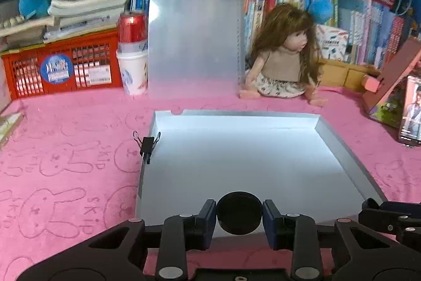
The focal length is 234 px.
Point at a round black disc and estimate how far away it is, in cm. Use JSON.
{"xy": [240, 213], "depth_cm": 15.1}
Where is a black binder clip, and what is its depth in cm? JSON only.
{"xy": [147, 147], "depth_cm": 28.0}
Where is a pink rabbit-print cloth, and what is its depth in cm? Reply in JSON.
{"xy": [70, 177], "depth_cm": 25.8}
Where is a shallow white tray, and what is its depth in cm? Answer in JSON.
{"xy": [336, 136], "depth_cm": 37.6}
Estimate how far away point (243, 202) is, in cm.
15.2
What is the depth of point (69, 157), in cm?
28.6
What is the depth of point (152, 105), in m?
0.440
